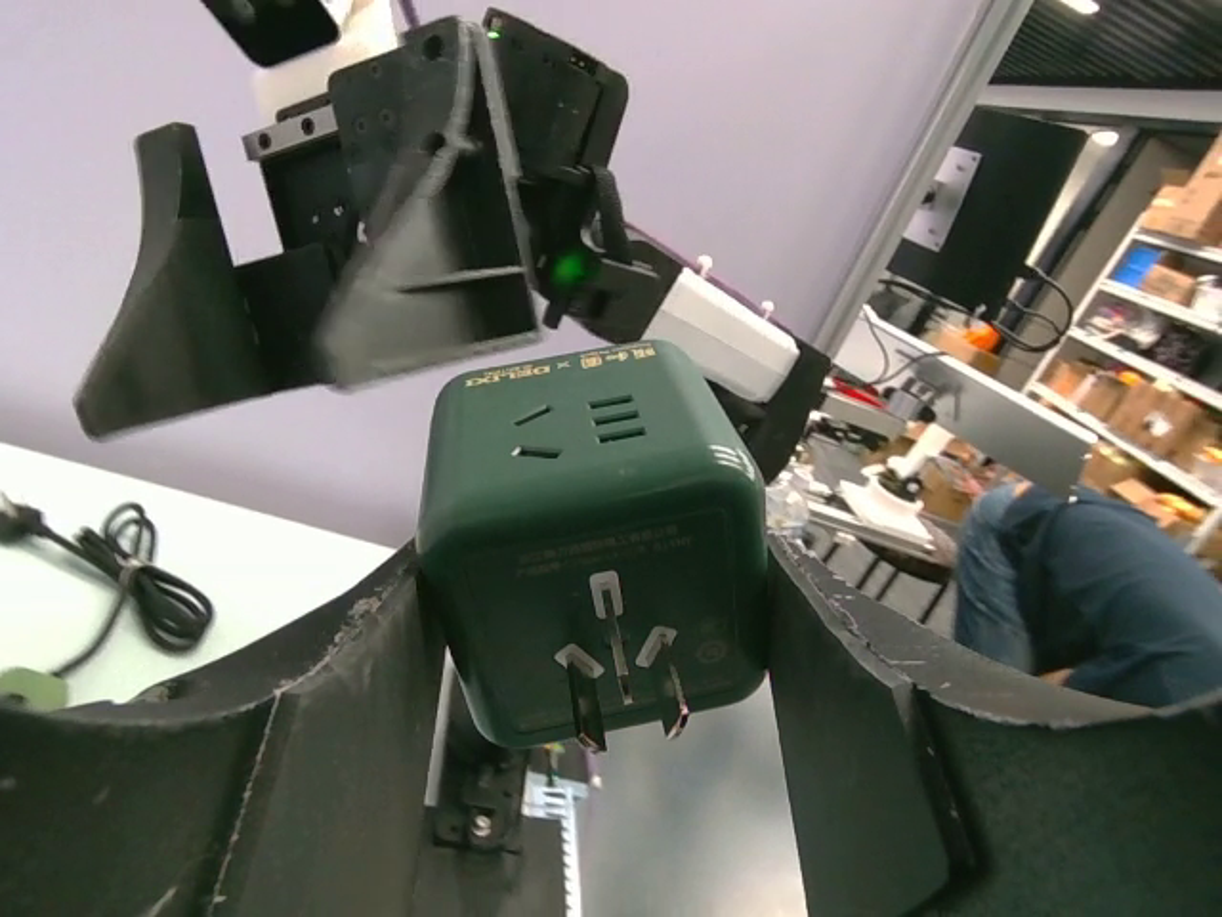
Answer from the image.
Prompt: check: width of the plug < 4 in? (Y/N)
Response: Y

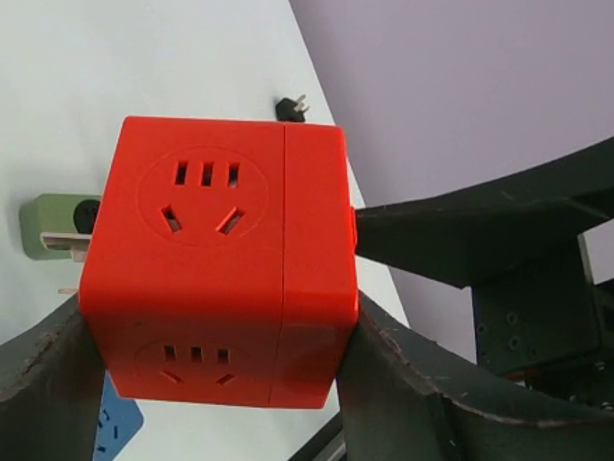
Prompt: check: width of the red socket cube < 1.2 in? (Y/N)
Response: N

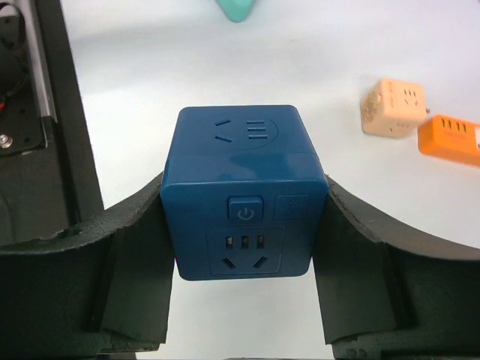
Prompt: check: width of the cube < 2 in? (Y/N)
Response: N

